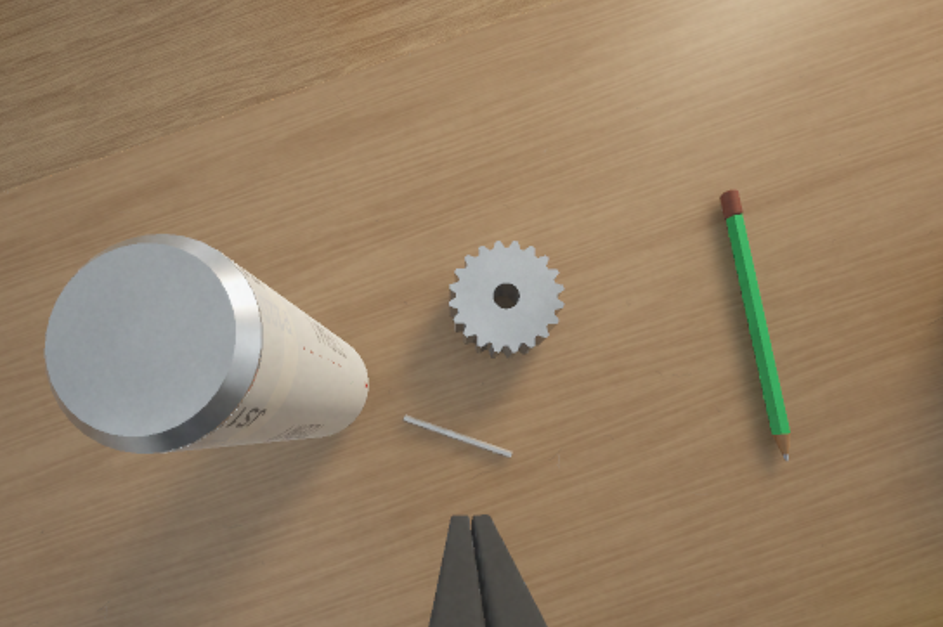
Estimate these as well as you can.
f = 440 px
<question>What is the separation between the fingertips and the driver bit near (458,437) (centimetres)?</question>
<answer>8.0 centimetres</answer>
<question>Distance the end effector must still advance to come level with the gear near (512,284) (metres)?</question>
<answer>0.084 metres</answer>
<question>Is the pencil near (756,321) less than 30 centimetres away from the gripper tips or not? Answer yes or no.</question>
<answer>Yes</answer>
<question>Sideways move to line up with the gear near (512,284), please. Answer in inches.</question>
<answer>1.0 inches to the right</answer>
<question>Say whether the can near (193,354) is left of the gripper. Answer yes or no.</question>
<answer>Yes</answer>
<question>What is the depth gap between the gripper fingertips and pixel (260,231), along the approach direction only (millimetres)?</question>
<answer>123 millimetres</answer>
